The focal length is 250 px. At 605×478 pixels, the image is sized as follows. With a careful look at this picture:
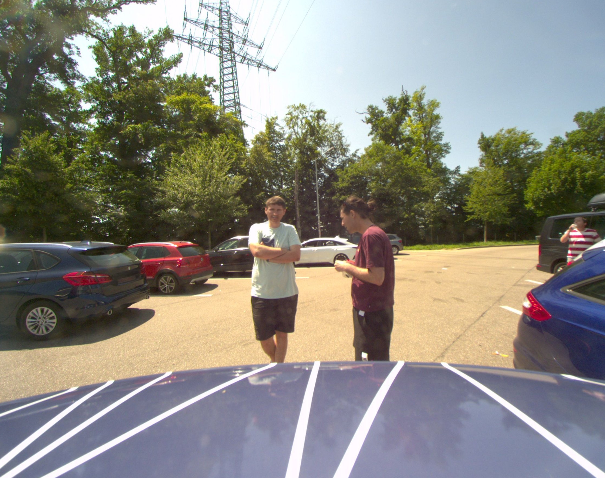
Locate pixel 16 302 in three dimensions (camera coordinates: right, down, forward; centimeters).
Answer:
(-432, 97, 408)

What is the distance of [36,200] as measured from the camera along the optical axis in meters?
12.1

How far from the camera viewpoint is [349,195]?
25913 millimetres

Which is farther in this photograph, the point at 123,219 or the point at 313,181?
the point at 313,181

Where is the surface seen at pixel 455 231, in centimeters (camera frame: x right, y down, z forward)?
(2172, -101, 3339)

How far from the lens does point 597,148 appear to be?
41.9m

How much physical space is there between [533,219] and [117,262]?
158 ft

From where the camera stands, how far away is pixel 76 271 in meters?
4.34

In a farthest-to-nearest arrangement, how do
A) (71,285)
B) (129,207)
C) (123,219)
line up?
(129,207) > (123,219) > (71,285)

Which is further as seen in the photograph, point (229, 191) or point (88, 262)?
point (229, 191)

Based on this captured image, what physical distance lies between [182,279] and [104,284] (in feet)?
8.34

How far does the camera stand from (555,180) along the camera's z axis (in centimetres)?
2240

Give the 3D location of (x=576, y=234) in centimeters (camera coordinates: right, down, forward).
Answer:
(597, -9, 499)

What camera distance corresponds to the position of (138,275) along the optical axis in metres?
5.54

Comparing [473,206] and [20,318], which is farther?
[473,206]

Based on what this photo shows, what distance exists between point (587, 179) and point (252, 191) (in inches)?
1264

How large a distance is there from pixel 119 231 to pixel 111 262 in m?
19.1

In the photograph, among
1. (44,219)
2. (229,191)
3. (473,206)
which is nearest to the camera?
(44,219)

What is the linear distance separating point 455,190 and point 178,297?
37517 millimetres

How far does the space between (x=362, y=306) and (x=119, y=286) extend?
513 centimetres

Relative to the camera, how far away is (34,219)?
12413 mm

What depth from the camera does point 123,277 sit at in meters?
4.93

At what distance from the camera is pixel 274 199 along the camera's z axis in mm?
24148
